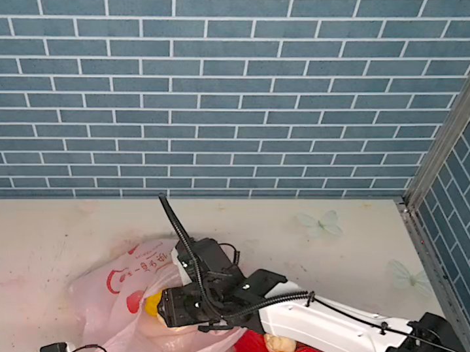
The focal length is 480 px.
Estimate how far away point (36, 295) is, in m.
1.057
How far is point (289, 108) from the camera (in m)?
1.061
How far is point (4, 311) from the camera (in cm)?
101.6
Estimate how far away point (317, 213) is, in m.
1.215
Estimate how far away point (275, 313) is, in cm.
60.9
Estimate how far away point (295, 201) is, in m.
1.264
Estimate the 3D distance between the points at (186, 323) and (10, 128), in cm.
63.5
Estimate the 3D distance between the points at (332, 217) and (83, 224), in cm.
62.4
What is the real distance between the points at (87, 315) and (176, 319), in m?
0.174
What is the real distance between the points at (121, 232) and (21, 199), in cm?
31.0
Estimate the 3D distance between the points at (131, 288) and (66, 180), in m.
0.440
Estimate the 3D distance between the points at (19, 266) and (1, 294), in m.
0.079
